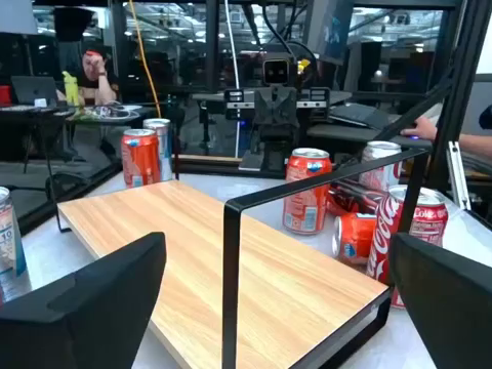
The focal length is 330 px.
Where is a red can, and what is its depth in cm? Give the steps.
Pixel: (140, 159)
Endpoints: (122, 159), (158, 156)
Apparent span = √((158 - 122)² + (159 - 156)²) = 36 px
True span ≈ 6.2 cm
Distance from the camera = focal length · true span / apparent span = 330 · 6.2 / 36 = 56.8 cm
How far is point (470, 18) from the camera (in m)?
0.617
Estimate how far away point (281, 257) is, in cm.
36.8
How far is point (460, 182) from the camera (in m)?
0.662
